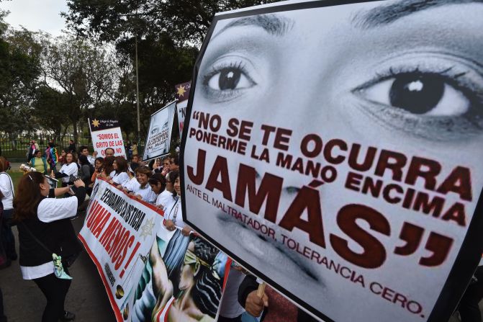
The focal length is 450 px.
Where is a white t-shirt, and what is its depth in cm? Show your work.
Position in the image: (50, 216)
Opposite edges: (32, 279), (62, 198)
Span in pixels = sqrt((62 - 32)^2 + (279 - 198)^2) = 86 px
True span: about 68.1 cm
Distance from the camera = focal length * true span / span in pixels = 450 * 68.1 / 86 = 356.3 cm
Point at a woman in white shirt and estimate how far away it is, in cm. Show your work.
Position in the image: (175, 207)
Opposite edges: (173, 171), (183, 234)
Span in pixels = sqrt((183 - 173)^2 + (234 - 171)^2) = 64 px
True span: about 55.4 cm
Distance from the camera = focal length * true span / span in pixels = 450 * 55.4 / 64 = 389.5 cm
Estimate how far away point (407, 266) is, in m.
1.595
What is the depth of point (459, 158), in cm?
152.1
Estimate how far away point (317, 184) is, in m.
1.743
